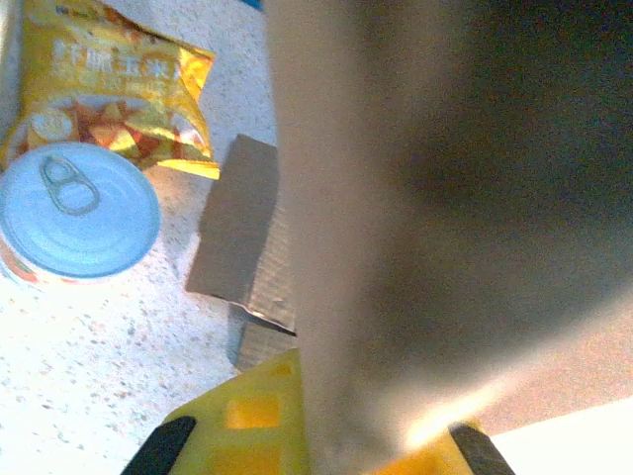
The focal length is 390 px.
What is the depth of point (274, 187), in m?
0.350
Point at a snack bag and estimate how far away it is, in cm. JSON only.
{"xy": [109, 83], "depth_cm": 26.1}
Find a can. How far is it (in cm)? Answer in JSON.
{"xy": [80, 210], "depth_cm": 19.9}
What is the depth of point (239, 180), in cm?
33.8
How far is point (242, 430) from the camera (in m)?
0.060
